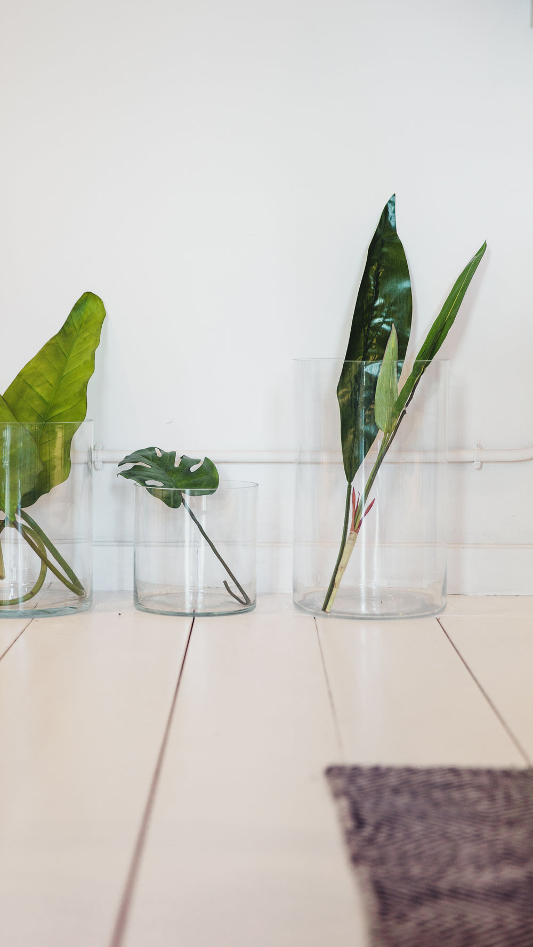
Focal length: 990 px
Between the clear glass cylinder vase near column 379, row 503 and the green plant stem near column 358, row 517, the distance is 0.03 meters.
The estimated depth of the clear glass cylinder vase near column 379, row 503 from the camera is 1.17 meters.
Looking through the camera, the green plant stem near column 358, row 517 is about 1.16 meters away.
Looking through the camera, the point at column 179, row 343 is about 1.29 meters away.
